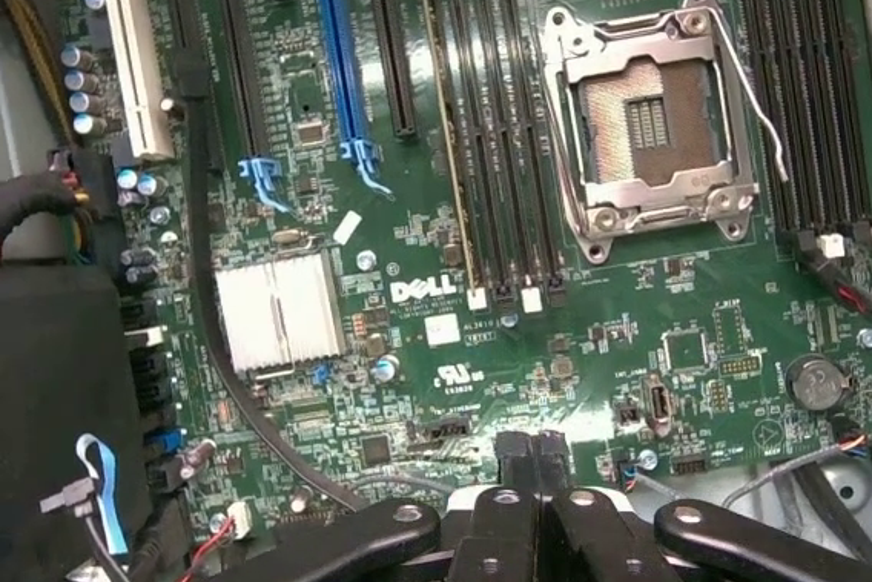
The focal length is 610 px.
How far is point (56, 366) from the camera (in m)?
0.19
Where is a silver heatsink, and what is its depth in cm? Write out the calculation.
Pixel: (281, 315)
Edges: (225, 323), (335, 302)
Size in the image = √((335 − 225)² + (323 − 302)²) = 112 px
Real size ≈ 4.6 cm
Depth = focal length × real size ÷ size in the image = 610 × 4.6 ÷ 112 = 25.1 cm
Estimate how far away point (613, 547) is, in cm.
9.0
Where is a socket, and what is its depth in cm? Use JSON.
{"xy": [654, 119], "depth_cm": 24.1}
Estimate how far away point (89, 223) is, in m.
0.22
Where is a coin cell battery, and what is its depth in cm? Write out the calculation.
Pixel: (815, 381)
Edges: (785, 383), (851, 383)
Size in the image = 851 − 785 = 66 px
Real size ≈ 2.5 cm
Depth = focal length × real size ÷ size in the image = 610 × 2.5 ÷ 66 = 23.1 cm
